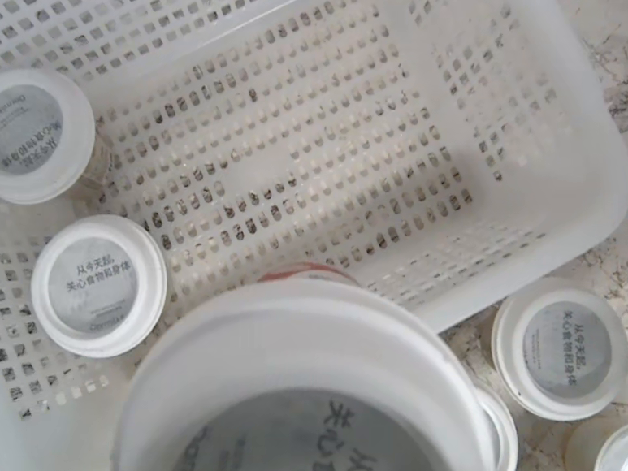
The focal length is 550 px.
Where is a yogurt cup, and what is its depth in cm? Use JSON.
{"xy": [39, 153], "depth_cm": 30.4}
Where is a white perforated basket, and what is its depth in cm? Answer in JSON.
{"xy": [304, 21], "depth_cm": 40.0}
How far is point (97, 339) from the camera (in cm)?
28.0
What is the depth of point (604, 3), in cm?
40.0
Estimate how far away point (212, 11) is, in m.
0.38
